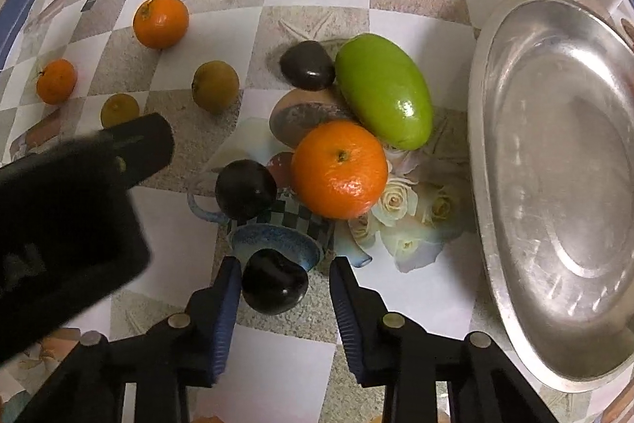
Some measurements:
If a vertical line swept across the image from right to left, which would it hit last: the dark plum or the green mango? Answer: The dark plum.
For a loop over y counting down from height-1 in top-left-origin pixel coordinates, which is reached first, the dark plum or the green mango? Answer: The dark plum.
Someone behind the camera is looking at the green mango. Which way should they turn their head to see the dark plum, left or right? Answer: Left.
